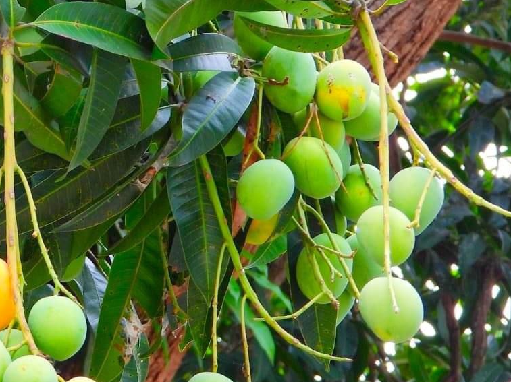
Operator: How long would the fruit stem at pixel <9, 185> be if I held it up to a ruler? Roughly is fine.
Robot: At its longest, the fruit stem at pixel <9, 185> measures roughly 1 foot.
